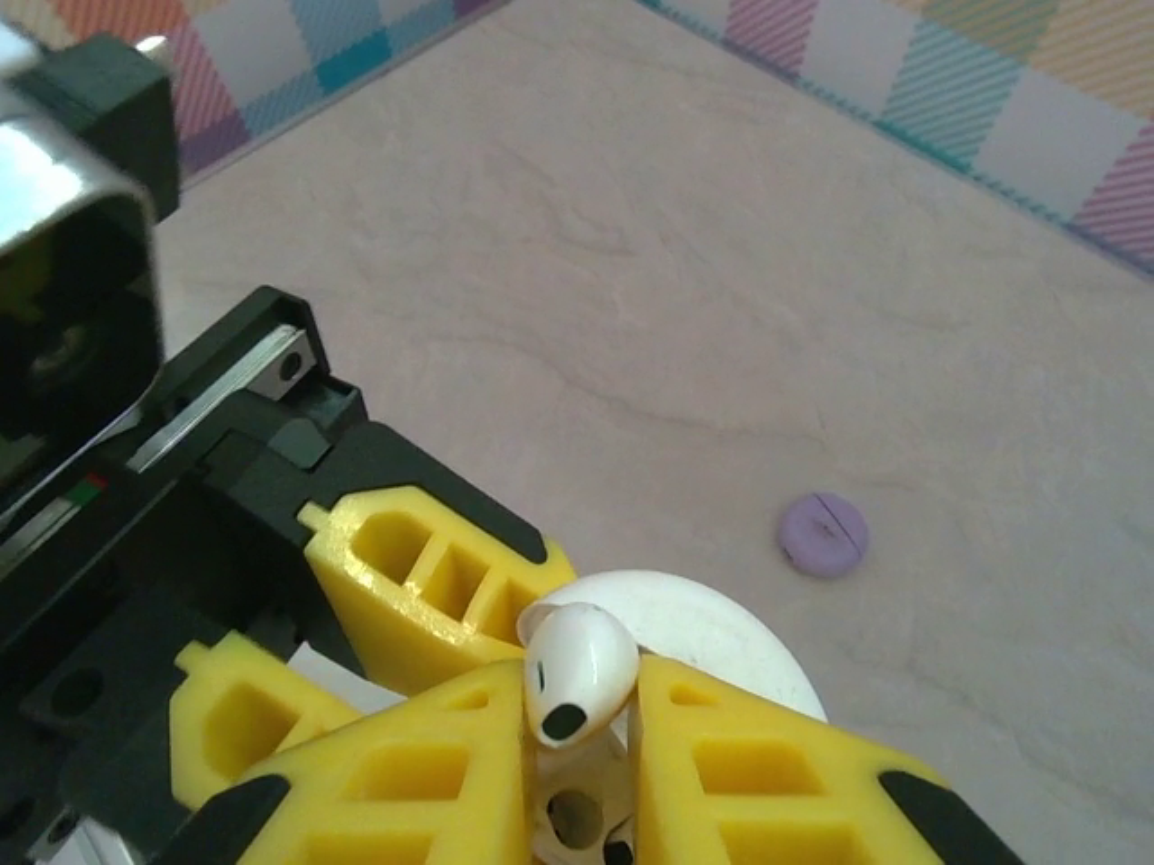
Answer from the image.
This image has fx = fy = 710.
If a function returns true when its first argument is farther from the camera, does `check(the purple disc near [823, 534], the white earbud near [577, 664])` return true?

yes

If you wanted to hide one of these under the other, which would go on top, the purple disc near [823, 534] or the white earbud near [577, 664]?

the purple disc

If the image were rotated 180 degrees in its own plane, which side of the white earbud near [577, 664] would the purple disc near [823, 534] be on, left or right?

left

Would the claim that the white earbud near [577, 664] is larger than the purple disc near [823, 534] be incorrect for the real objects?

yes

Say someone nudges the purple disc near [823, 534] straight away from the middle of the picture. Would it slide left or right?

right

